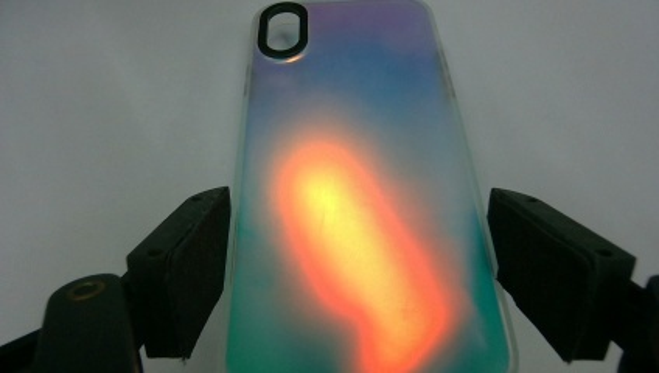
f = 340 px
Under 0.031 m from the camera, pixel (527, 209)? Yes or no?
no
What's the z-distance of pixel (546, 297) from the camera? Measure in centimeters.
around 6.7 cm
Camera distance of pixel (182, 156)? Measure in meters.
around 0.128 m
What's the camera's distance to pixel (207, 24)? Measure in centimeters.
around 15.1 cm
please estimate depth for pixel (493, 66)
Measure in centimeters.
around 16.0 cm
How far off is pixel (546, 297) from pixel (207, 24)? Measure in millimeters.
around 160 mm
